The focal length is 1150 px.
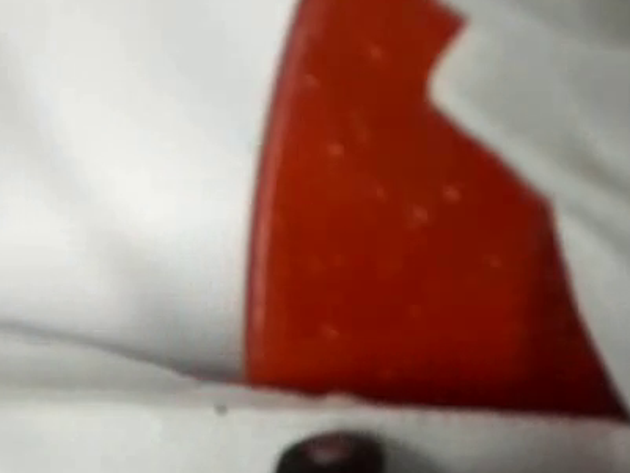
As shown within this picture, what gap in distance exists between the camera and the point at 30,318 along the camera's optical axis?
0.689 ft

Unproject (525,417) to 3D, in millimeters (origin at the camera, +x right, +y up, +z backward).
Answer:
(25, -22, -138)

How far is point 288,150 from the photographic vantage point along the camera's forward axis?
143 mm

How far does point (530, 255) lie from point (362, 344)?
0.02 metres

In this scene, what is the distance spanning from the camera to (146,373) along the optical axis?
199 millimetres

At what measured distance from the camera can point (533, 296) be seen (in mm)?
144

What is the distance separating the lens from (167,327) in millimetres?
199

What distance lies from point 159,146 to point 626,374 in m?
0.09

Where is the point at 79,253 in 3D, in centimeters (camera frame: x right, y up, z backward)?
(-3.7, -0.3, -20.3)

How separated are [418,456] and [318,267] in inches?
1.05

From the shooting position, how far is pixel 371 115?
0.456ft

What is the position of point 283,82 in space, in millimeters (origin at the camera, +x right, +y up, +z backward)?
(-3, 18, -141)

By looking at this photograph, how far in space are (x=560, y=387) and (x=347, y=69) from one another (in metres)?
0.05

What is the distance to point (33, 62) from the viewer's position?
0.647 ft

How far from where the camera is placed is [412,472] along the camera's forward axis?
0.14 meters

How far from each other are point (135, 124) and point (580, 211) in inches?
3.52

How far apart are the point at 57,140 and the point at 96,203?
0.038ft

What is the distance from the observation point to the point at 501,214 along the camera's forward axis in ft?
0.46
